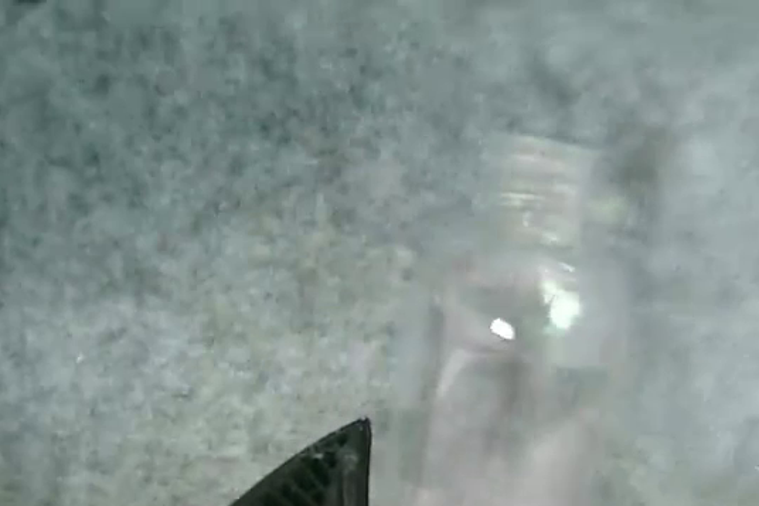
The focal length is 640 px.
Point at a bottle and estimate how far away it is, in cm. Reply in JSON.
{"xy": [516, 339], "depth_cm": 14.3}
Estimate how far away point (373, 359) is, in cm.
14.3
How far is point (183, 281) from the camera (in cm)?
13.4
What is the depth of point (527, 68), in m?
0.122
